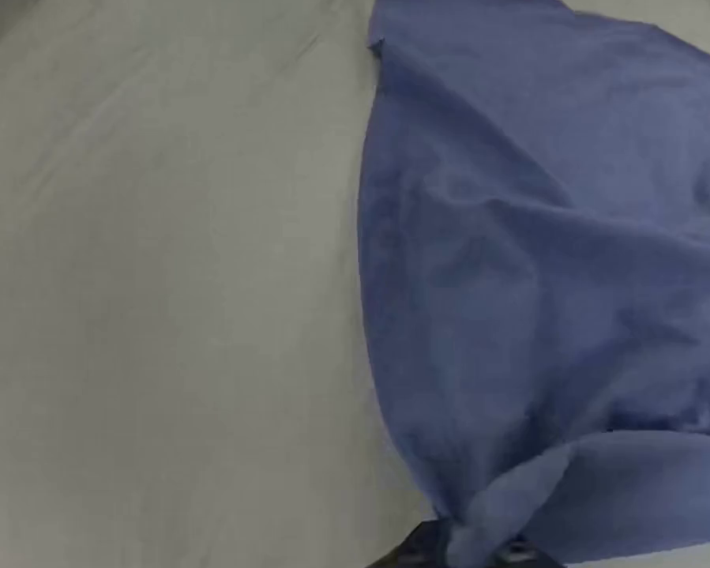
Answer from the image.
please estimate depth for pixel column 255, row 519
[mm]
130 mm
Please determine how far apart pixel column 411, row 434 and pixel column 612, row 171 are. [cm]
19.1 cm
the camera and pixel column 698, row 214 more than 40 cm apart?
No
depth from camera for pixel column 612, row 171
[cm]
22.6 cm
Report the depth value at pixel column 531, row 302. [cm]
17.6 cm
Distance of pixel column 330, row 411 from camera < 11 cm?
No
